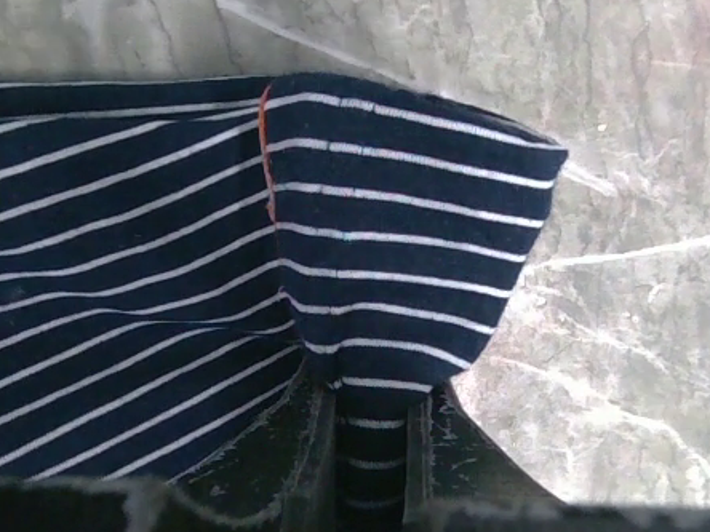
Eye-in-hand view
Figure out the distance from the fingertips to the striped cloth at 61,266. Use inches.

approximately 2.7 in

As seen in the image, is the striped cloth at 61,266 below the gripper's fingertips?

no

